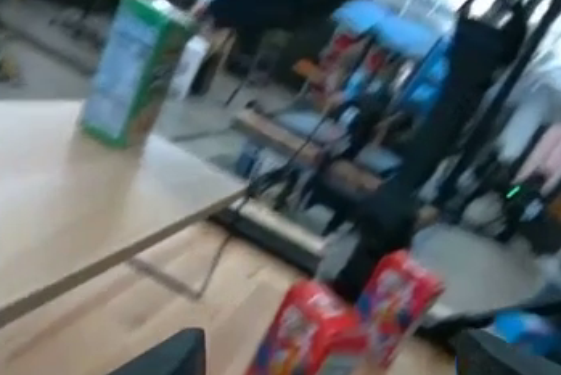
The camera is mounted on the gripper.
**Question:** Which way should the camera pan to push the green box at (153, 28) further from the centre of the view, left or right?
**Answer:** Right

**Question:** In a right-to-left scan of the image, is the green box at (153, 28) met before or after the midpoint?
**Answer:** After

